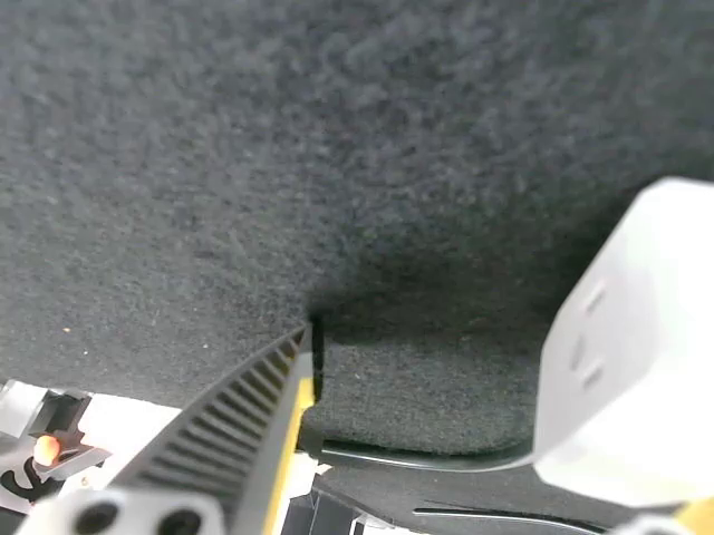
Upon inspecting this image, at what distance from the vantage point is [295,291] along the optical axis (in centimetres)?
10.9

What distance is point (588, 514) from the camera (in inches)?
8.04

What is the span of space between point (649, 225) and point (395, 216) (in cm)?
3.5

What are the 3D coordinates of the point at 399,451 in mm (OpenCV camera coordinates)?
(20, 69, 185)

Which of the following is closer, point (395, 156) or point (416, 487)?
point (395, 156)

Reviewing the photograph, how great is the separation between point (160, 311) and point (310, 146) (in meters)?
0.079

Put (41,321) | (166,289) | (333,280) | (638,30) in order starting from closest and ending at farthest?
(638,30)
(333,280)
(166,289)
(41,321)

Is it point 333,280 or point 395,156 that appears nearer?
point 395,156

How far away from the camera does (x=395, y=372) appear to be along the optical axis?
13.1 centimetres

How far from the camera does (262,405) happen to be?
0.314 ft

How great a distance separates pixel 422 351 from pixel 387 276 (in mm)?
30

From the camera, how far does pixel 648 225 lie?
6.1 cm

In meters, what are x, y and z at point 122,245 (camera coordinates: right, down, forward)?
(-0.049, -0.004, 0.111)

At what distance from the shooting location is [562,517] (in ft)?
0.712

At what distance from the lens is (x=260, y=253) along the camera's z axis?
3.94 inches

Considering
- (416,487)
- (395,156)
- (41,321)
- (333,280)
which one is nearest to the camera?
(395,156)

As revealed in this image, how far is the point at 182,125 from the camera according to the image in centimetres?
7.7

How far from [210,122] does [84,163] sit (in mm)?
31

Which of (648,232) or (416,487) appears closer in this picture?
(648,232)

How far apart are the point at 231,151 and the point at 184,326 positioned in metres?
0.072

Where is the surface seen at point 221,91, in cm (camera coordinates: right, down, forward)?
(-1.7, -2.4, 7.0)

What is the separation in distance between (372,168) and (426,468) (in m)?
0.141

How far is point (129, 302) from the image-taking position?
133 millimetres
